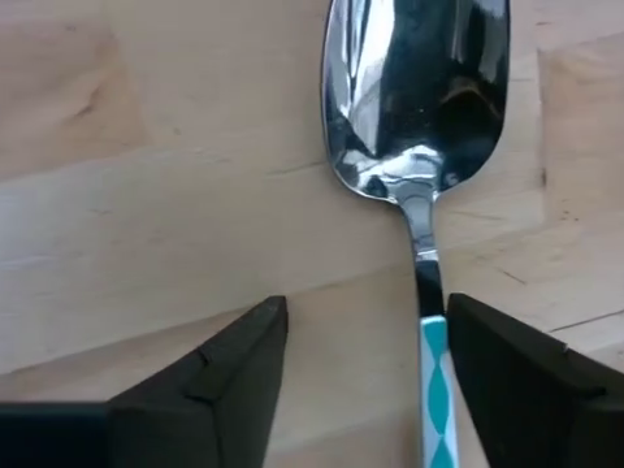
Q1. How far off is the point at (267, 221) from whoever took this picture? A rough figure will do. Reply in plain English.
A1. The scene depth at the point at (267, 221) is 10 cm.

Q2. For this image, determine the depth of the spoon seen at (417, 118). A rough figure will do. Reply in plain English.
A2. The distance from the camera to the spoon seen at (417, 118) comes out to 9 cm.

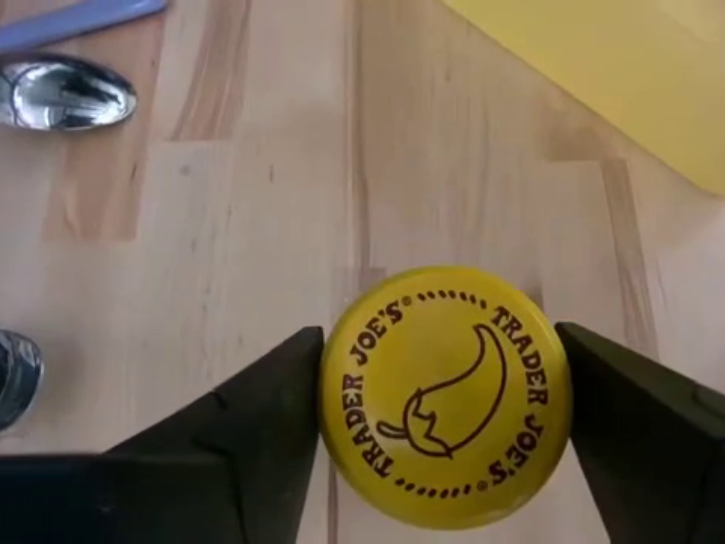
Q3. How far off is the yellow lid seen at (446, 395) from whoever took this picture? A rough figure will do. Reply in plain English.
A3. The scene depth at the yellow lid seen at (446, 395) is 9 cm.

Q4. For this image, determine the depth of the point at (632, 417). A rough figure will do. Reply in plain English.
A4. The distance from the camera to the point at (632, 417) comes out to 7 cm.

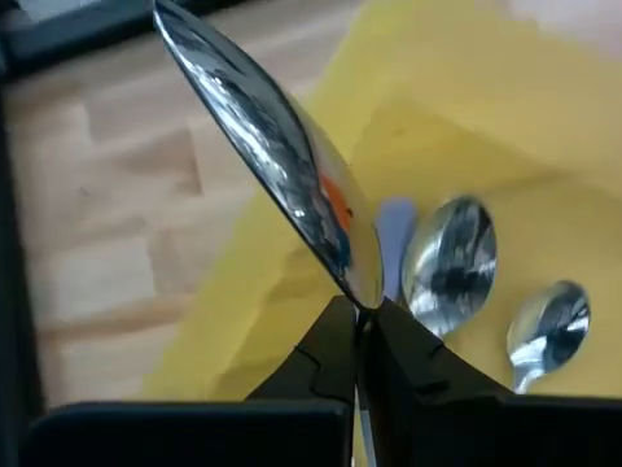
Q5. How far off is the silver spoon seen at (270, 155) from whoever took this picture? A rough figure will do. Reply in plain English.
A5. The scene depth at the silver spoon seen at (270, 155) is 8 cm.

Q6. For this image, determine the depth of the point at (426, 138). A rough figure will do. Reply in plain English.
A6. The distance from the camera to the point at (426, 138) comes out to 20 cm.

